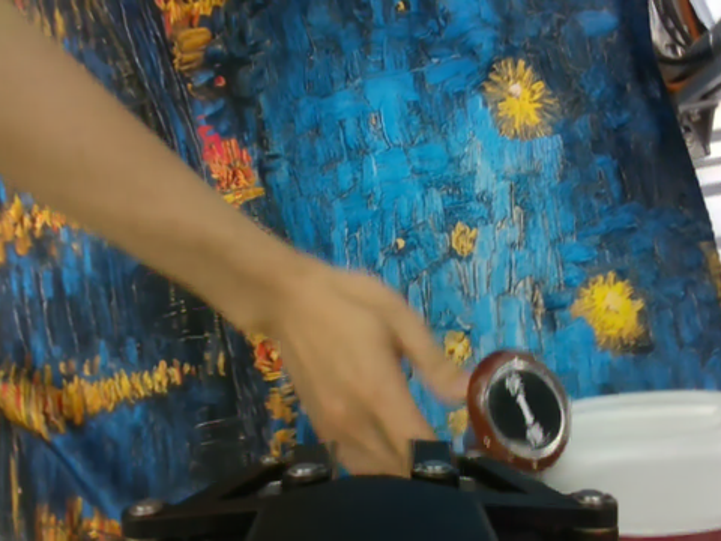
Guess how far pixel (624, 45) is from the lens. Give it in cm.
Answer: 50.6 cm
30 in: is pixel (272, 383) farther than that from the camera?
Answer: nope
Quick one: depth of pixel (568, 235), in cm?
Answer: 50.7 cm
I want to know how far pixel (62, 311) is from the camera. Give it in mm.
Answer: 534 mm
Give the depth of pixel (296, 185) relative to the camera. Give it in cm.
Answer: 52.1 cm
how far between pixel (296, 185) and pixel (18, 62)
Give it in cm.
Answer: 24.5 cm
